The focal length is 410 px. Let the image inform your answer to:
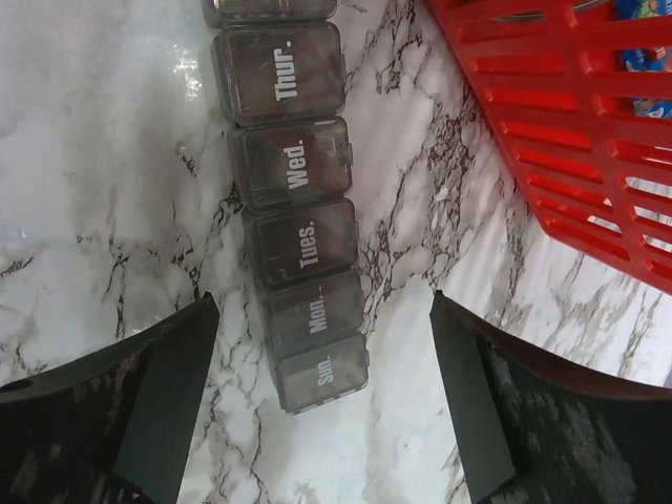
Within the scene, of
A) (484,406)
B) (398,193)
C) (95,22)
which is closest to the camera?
(484,406)

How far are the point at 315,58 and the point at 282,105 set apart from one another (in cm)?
1.8

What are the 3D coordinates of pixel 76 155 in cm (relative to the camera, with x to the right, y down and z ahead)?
(-8.4, -3.1, 13.0)

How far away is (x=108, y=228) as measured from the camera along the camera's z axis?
0.140 m

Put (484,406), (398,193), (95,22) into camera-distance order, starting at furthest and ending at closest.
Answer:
1. (398,193)
2. (95,22)
3. (484,406)

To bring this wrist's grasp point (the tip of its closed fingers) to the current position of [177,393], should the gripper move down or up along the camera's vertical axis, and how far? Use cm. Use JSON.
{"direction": "down", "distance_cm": 1.9}

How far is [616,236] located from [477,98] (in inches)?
3.29

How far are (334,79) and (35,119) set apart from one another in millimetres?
92

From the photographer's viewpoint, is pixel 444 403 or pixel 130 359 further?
pixel 444 403

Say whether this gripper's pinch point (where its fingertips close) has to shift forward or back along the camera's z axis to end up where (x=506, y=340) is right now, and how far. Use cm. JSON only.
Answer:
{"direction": "back", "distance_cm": 4.9}

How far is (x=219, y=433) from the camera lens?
183mm

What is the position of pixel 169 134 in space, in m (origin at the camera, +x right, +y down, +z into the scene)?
(-0.058, -0.041, 0.140)

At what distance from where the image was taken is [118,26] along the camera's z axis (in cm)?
12.5

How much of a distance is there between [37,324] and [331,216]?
10.8 cm

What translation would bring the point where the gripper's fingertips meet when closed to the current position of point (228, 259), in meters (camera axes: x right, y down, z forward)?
(-0.037, -0.017, 0.012)

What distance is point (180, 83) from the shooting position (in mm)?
136

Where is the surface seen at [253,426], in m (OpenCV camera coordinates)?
(-0.039, 0.080, 0.190)

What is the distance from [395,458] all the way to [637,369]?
0.229 metres

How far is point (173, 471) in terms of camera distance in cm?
11.2

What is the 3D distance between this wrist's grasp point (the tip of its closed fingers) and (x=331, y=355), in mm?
28

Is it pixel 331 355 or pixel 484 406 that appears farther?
pixel 331 355

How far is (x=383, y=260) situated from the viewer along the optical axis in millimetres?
192

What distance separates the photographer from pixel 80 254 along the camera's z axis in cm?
13.9

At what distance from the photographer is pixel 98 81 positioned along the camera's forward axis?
5.00 inches

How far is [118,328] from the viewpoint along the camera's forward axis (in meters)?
0.151

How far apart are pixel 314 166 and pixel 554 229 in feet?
0.429

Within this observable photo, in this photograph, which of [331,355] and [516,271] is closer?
[331,355]
